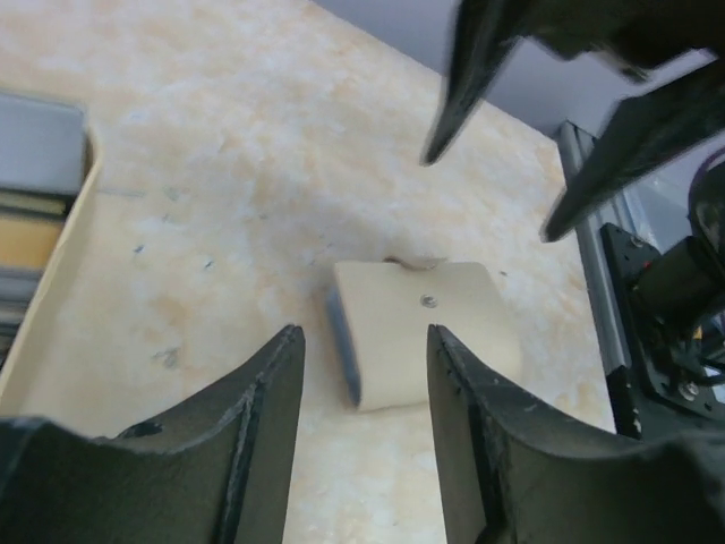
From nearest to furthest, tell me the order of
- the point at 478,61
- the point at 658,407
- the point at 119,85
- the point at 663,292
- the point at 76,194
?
1. the point at 478,61
2. the point at 76,194
3. the point at 119,85
4. the point at 658,407
5. the point at 663,292

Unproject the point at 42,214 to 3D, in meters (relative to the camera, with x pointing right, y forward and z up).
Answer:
(-0.138, 0.209, 0.025)

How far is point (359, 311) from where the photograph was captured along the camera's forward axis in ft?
0.790

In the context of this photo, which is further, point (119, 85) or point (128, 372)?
point (119, 85)

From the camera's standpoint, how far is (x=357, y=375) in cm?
23.3

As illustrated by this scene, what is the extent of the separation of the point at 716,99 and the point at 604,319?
0.801 ft

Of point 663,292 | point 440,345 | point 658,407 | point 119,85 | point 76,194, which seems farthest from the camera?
point 663,292

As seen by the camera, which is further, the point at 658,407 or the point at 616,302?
the point at 616,302

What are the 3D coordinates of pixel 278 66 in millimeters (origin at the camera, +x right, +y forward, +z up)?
(-71, 409, 172)

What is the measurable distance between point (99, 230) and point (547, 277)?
0.312 meters

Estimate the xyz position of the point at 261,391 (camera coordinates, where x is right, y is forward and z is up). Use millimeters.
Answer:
(-19, 92, -23)

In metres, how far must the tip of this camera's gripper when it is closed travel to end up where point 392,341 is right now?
0.094

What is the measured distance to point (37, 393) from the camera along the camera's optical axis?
7.25 inches

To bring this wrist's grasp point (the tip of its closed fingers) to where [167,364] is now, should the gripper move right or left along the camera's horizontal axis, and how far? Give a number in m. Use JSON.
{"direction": "left", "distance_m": 0.085}

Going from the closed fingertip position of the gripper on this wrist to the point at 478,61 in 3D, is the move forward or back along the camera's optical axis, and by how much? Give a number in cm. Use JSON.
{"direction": "forward", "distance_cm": 3.7}

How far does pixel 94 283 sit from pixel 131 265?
0.064 ft

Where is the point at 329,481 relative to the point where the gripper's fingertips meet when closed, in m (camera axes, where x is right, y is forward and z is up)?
(-0.015, 0.061, -0.071)

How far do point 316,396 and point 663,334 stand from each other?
11.74 inches

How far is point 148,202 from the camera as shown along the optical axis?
263 millimetres

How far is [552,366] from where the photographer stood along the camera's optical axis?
12.61 inches

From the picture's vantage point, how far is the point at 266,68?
398 mm

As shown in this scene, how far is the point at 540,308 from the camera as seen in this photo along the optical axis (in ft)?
1.163

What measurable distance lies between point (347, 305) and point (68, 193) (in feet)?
0.450

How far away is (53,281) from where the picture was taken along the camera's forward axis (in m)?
0.173

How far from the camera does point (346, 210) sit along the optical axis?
1.080ft

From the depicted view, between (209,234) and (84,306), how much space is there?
2.97 inches

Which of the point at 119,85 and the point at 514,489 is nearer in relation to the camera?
the point at 514,489
